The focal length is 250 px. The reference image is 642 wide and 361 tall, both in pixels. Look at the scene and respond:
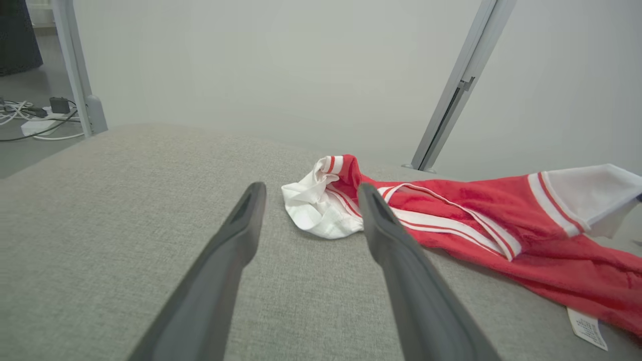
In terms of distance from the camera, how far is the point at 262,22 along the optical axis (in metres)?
0.582

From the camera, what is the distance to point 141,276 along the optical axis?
0.173 meters

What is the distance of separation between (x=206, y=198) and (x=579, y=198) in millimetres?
374

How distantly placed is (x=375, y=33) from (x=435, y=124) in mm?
281

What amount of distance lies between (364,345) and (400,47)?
60.5cm

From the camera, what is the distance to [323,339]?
16.0 cm

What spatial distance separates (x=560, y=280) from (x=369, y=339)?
19.1 cm

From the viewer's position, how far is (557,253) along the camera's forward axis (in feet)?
0.789

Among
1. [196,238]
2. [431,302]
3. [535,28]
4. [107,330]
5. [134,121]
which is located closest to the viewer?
[431,302]

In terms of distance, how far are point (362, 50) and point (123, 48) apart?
2.109 ft

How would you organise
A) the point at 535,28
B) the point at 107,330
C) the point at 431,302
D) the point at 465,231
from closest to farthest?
the point at 431,302
the point at 107,330
the point at 465,231
the point at 535,28

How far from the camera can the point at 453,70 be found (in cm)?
58.8

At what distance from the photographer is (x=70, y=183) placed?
0.800 feet

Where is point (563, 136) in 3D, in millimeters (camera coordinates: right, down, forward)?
(647, -98, 629)

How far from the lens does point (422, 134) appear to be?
676 millimetres

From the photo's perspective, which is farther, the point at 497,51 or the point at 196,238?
the point at 497,51

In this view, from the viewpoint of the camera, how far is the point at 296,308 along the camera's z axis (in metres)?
0.173

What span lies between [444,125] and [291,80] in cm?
42.8

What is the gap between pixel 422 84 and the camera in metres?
0.612

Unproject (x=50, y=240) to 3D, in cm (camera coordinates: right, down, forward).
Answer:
(-21.3, 5.4, 18.4)

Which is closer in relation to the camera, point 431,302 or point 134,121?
point 431,302

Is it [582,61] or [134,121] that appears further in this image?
[134,121]

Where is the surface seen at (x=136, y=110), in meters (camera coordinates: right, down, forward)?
(-0.563, -0.193, 0.743)
